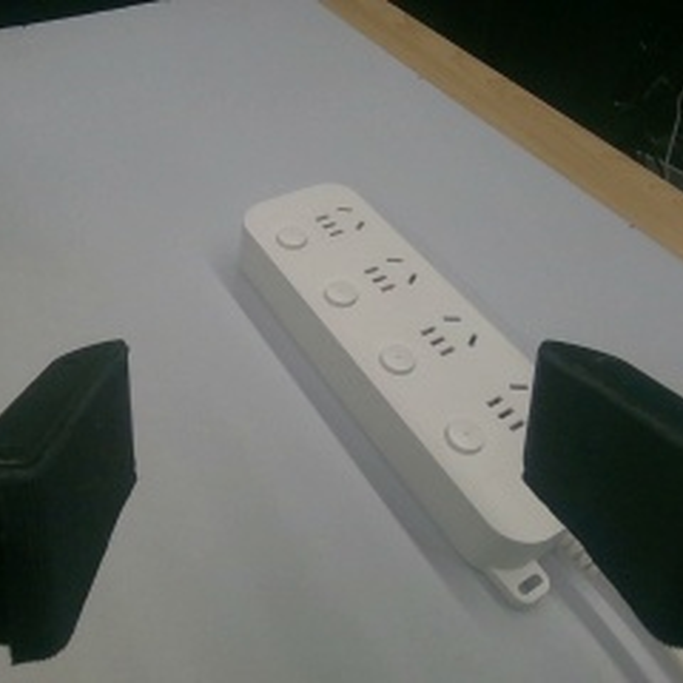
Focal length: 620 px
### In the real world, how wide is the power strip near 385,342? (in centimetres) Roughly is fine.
About 7 centimetres across.

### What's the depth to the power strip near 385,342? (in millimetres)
Estimated at 264 millimetres.

